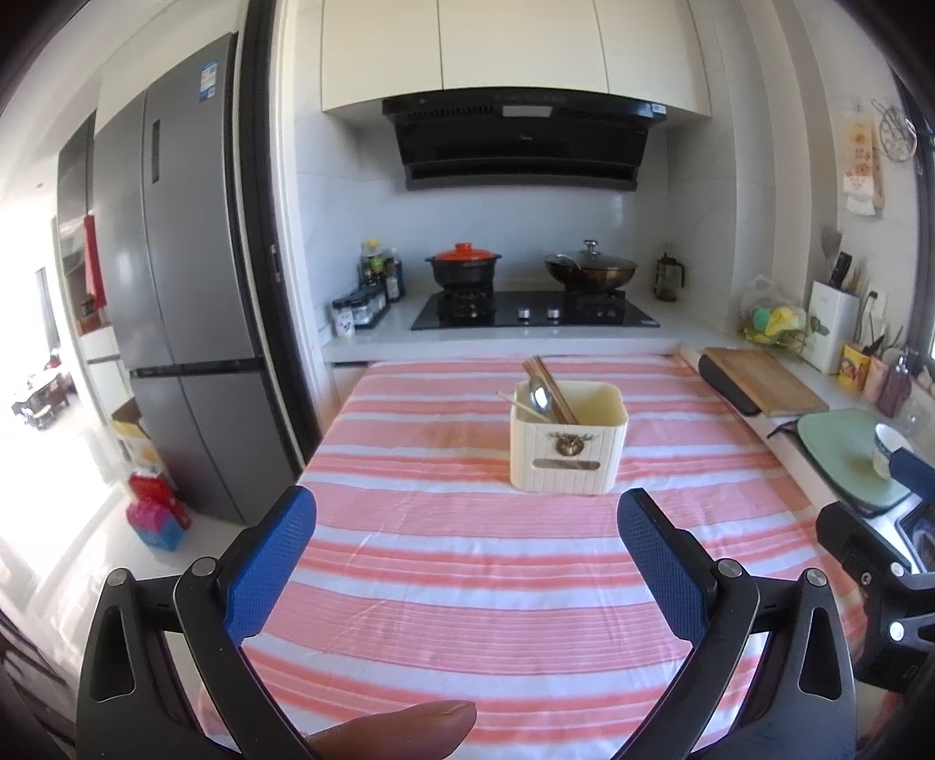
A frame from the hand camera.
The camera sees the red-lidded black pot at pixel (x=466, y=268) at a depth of 108.3 cm.
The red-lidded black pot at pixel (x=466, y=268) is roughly 20.0 cm across.
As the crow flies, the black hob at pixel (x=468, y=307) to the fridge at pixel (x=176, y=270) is 96.6 cm.
